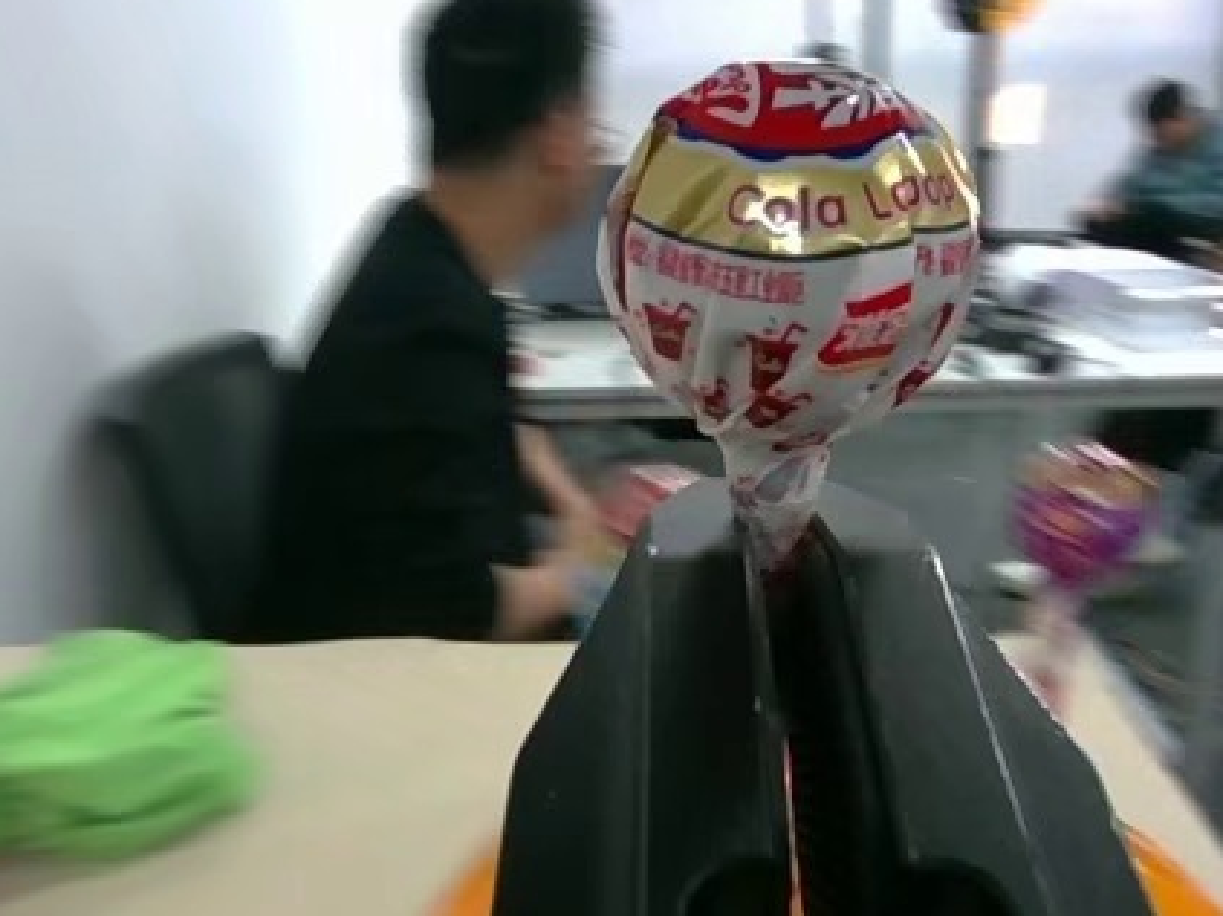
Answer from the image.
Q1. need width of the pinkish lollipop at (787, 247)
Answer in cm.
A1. Approx. 2.7 centimeters

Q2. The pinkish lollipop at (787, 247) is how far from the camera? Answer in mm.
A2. Approx. 77 millimeters

